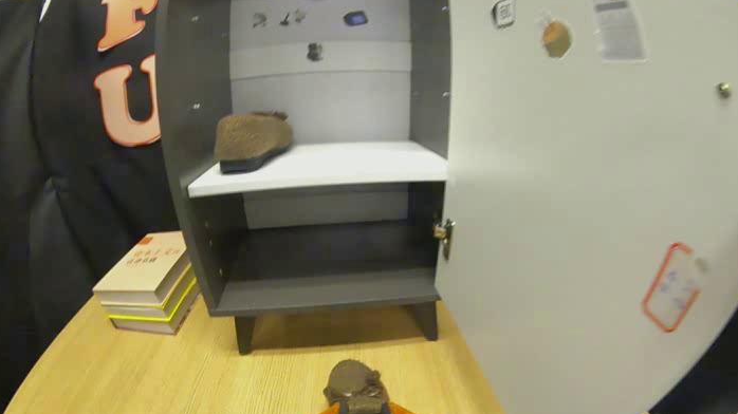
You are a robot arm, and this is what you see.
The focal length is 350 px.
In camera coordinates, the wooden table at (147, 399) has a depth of 34.1 cm.
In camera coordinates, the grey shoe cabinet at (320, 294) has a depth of 45.2 cm.
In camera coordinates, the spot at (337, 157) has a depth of 49.8 cm.
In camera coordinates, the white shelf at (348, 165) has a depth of 43.7 cm.
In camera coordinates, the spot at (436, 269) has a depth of 51.4 cm.
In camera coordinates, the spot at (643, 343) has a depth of 14.0 cm.
